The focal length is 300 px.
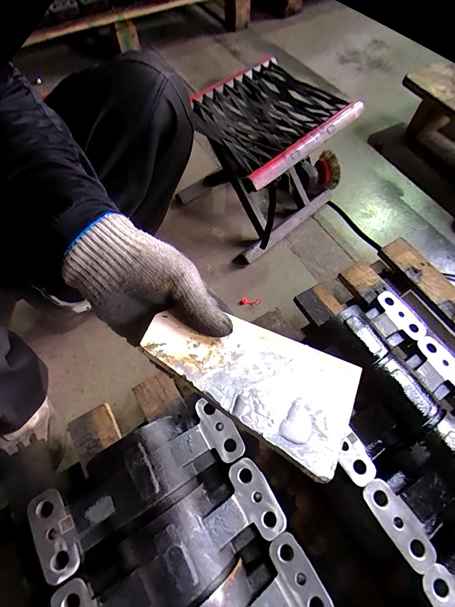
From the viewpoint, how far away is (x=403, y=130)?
1.200 metres

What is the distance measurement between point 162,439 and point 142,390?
0.137 metres

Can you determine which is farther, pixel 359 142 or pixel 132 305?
pixel 359 142

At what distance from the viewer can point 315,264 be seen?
739 mm

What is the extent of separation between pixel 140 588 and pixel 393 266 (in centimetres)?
63.0

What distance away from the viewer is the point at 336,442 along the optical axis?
243 millimetres

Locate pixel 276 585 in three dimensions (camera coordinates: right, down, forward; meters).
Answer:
(0.050, 0.289, 0.312)

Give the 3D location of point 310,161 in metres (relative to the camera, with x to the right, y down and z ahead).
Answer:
(0.233, -0.402, 0.859)

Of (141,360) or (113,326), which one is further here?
(141,360)

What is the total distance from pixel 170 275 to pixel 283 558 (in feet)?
1.066

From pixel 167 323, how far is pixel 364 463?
275mm

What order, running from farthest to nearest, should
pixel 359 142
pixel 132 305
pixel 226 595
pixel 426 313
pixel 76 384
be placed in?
pixel 359 142, pixel 426 313, pixel 76 384, pixel 226 595, pixel 132 305

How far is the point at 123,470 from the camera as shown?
0.324 m

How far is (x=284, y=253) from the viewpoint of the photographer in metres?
0.763

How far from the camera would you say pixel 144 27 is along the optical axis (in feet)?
4.248

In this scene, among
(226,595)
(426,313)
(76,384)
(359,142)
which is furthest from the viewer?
(359,142)

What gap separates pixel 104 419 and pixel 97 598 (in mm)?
204

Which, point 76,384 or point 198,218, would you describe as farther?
point 198,218

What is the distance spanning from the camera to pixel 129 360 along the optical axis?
1.971 feet

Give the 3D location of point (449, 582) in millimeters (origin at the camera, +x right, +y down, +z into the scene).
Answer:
(218, 274, 299)

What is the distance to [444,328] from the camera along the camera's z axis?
24.90 inches

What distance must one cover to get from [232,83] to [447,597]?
86.2 centimetres

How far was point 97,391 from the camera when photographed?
574mm
